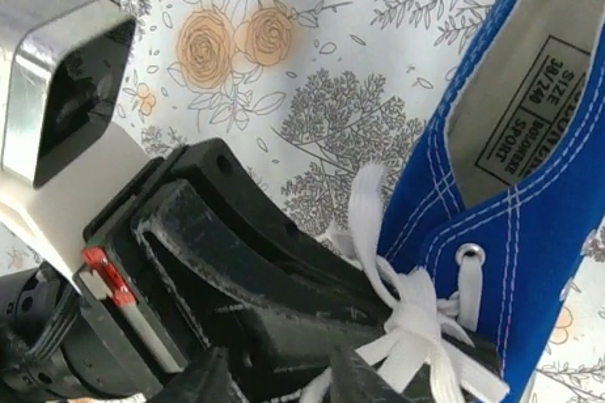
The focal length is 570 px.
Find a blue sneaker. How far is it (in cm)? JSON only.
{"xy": [524, 97], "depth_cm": 20.0}
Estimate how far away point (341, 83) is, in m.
0.256
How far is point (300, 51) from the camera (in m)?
0.263
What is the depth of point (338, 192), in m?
0.270
